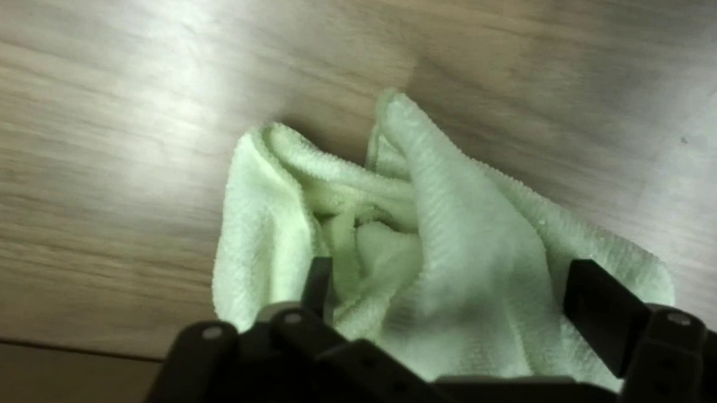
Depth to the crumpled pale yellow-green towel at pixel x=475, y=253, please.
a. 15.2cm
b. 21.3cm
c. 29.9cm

a.

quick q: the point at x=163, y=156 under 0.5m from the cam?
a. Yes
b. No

a.

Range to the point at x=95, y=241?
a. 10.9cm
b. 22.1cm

b.

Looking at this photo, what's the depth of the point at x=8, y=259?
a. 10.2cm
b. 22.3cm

b.

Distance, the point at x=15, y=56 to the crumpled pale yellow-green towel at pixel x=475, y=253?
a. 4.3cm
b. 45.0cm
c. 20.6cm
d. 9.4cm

c.

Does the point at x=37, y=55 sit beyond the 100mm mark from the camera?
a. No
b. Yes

b.

